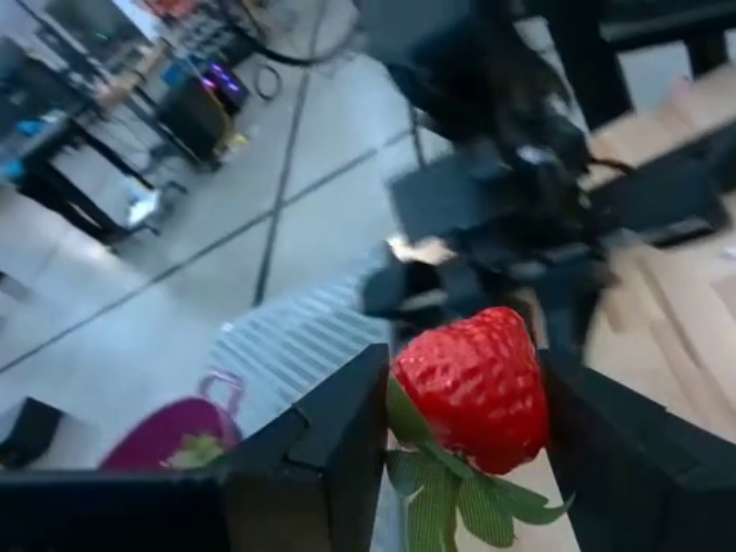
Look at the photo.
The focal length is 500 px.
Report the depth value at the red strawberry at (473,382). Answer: Estimated at 8 cm.
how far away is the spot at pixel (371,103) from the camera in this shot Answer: Estimated at 327 cm.
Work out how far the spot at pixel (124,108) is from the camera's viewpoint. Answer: 424 cm from the camera.
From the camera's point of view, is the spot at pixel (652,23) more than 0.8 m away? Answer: No
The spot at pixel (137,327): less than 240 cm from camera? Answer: No
